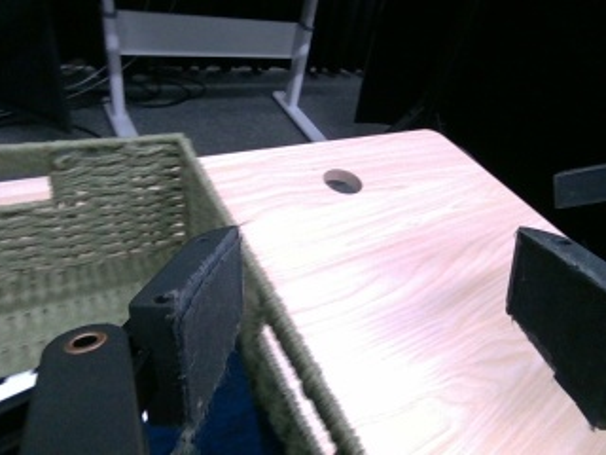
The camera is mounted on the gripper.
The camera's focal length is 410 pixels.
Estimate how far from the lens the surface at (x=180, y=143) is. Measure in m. It's about 0.301 m away.
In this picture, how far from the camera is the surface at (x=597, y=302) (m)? I'd say 0.069 m.
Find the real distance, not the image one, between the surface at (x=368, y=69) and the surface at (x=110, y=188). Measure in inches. roughly 59.0 in
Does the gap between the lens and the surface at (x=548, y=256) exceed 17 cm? no
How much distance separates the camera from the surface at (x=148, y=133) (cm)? The depth is 169.6 cm.
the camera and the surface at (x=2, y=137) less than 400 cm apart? yes
